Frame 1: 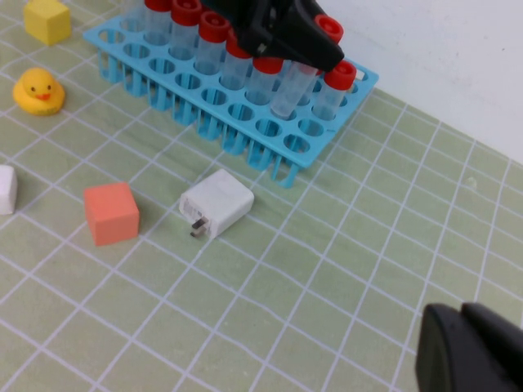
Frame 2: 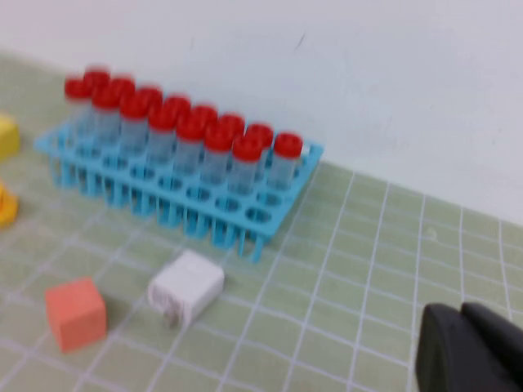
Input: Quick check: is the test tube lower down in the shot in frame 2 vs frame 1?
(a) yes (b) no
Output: (a)
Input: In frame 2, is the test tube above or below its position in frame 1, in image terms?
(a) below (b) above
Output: (a)
